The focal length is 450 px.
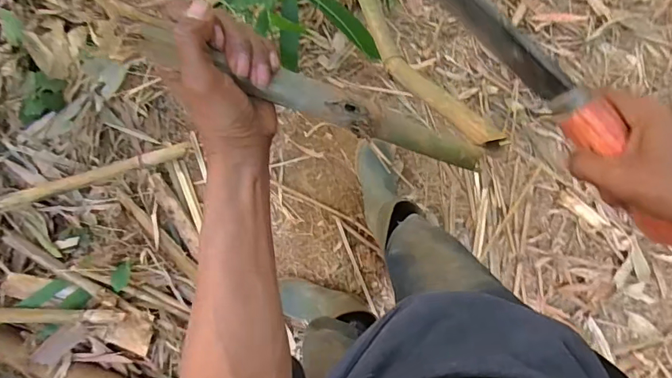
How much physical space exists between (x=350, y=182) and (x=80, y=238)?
708 mm

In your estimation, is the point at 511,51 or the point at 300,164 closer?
the point at 511,51

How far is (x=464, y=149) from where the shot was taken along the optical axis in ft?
1.552

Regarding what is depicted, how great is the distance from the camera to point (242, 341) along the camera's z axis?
299mm

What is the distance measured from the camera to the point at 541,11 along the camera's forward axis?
1.420m

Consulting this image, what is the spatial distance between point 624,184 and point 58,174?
4.315ft

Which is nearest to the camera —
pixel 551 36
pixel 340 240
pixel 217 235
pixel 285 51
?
pixel 217 235

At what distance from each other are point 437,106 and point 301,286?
70.0 centimetres

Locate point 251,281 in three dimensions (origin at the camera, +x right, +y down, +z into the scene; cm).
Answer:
(-5.7, 6.3, 31.0)

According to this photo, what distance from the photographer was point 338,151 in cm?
119.6

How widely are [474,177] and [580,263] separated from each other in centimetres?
36.4

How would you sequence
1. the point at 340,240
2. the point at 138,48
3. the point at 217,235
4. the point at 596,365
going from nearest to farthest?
the point at 138,48, the point at 217,235, the point at 596,365, the point at 340,240

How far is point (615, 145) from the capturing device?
0.302 meters

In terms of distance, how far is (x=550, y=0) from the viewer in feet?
4.761

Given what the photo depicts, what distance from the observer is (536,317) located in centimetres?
39.3

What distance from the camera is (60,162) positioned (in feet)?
4.012

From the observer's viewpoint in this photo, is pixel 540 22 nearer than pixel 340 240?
No

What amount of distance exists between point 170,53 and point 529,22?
4.670ft

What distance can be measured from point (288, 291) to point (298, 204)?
0.748ft

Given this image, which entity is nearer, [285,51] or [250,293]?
[250,293]

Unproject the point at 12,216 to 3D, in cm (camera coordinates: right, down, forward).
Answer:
(-81.7, 6.9, 117.7)

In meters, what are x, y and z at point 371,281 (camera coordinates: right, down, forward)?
(0.095, 0.245, 1.189)

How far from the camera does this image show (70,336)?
1159 mm
